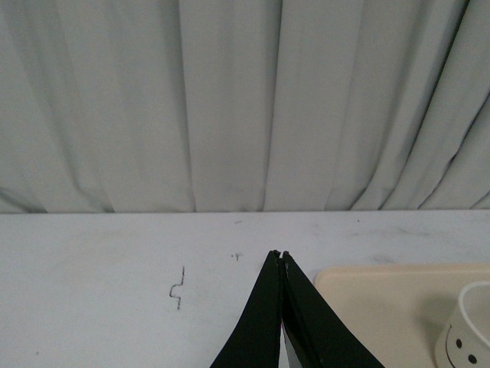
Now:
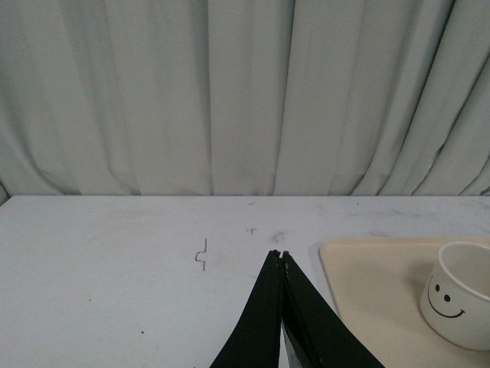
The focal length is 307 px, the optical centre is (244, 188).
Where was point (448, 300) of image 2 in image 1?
[473, 361]
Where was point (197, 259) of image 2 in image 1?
[171, 294]
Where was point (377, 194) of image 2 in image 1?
[379, 208]
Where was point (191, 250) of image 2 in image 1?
[165, 282]
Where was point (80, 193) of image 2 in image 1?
[46, 211]
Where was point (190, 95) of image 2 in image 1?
[162, 101]
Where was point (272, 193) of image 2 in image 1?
[263, 209]
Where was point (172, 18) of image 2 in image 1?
[136, 10]
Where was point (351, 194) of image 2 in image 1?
[350, 209]
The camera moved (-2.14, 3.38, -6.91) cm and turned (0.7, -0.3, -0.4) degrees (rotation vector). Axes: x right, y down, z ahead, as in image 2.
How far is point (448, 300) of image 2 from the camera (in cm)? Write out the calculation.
Match in image 1: (473, 361)
Lens distortion: small
Without the rotation = (473, 361) rotated by (-0.7, 0.3, 0.4) degrees = (476, 368)
Disparity in y = 368 - 300 = 68 px
Pixels from centre = 368 - 188 = 180 px
Depth = (focal length · move down - pixels from centre · move ahead) / disparity = (307 · 3.38 - 180 · (-6.91)) / 68 = (1037.66 - (-1243.8)) / 68 = 2281.46 / 68 = 33.6 cm
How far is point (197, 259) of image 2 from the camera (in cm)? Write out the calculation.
Match in image 1: (171, 294)
Lens distortion: small
Without the rotation = (171, 294) rotated by (-0.7, 0.3, 0.4) degrees = (172, 298)
Disparity in y = 298 - 259 = 39 px
Pixels from centre = 298 - 188 = 110 px
Depth = (focal length · move down - pixels from centre · move ahead) / disparity = (307 · 3.38 - 110 · (-6.91)) / 39 = (1037.66 - (-760.1)) / 39 = 1797.76 / 39 = 46.1 cm
